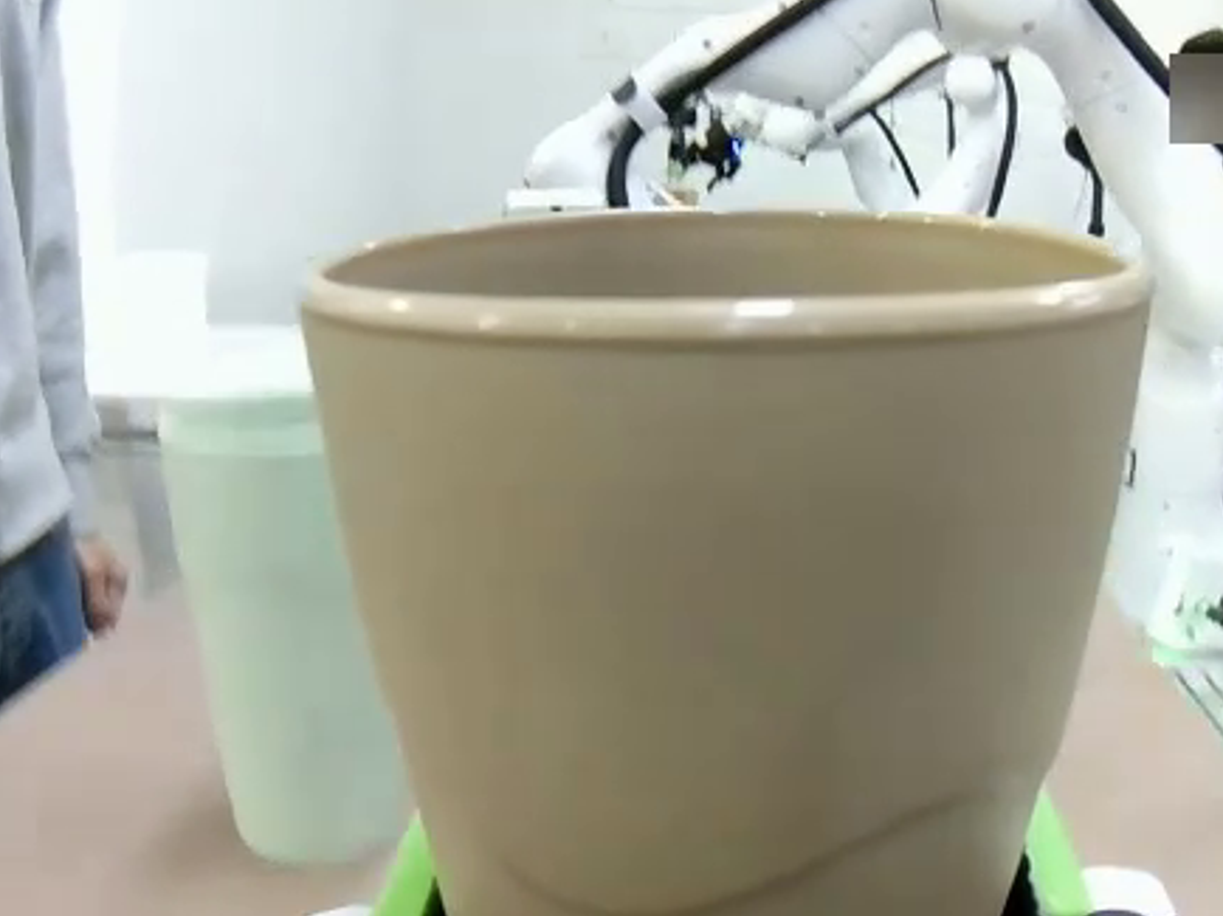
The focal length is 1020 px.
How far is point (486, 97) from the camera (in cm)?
341.4
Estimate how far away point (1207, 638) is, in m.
0.859
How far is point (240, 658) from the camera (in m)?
0.321
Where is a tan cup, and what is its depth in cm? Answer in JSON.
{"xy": [725, 503], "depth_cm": 6.0}
